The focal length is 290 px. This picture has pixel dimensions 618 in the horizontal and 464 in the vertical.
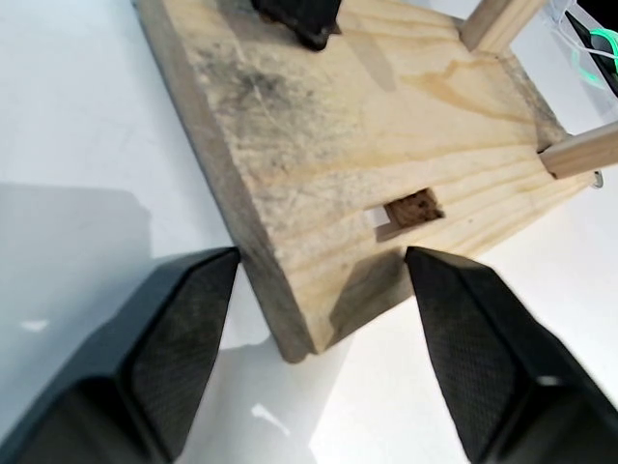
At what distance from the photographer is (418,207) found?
123 millimetres

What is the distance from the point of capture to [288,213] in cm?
8.7

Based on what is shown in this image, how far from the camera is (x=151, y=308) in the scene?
0.059 meters

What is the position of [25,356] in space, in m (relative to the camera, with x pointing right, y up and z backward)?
(-0.073, -0.028, -0.073)

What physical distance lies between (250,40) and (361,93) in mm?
46

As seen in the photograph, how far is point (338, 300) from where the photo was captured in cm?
8.7

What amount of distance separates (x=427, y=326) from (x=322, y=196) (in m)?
0.050

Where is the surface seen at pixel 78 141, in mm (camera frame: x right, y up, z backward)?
(-76, 34, -94)

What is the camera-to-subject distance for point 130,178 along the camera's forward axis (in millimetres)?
97

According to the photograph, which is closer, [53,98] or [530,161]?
[53,98]

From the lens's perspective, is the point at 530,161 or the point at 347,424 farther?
the point at 530,161

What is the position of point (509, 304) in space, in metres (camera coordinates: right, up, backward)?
(0.041, -0.012, -0.061)

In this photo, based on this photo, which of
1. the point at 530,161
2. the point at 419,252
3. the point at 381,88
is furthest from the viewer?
the point at 530,161

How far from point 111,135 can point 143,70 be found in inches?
1.27

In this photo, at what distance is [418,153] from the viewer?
0.125m

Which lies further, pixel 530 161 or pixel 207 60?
pixel 530 161

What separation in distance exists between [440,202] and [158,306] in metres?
0.111

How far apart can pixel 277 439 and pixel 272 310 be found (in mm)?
40

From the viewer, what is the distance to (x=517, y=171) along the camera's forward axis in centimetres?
16.4

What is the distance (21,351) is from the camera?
0.073 metres

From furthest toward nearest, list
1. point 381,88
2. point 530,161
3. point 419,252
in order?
point 530,161
point 381,88
point 419,252

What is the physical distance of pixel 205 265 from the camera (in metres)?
0.074

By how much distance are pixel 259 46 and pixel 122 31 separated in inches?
2.32
